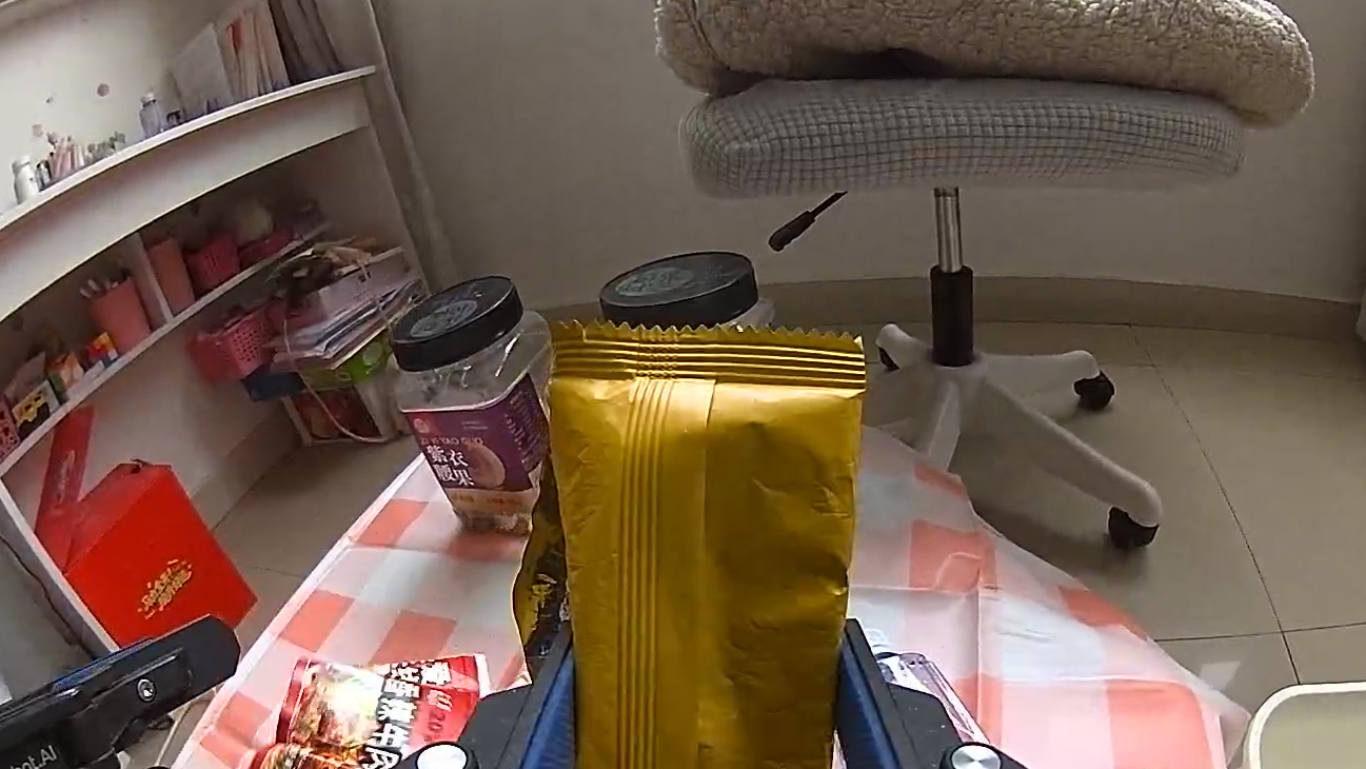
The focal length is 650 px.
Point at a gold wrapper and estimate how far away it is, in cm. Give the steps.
Location: (704, 454)
Opposite edges: (574, 636), (837, 655)
Apparent span = sqrt((837 - 574)^2 + (655 - 636)^2) = 264 px
Actual span ≈ 4.4 cm
Distance from the camera = focal length * actual span / apparent span = 650 * 4.4 / 264 = 10.8 cm
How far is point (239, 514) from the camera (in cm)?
115.6
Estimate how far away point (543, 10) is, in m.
0.956
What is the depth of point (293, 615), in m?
0.433
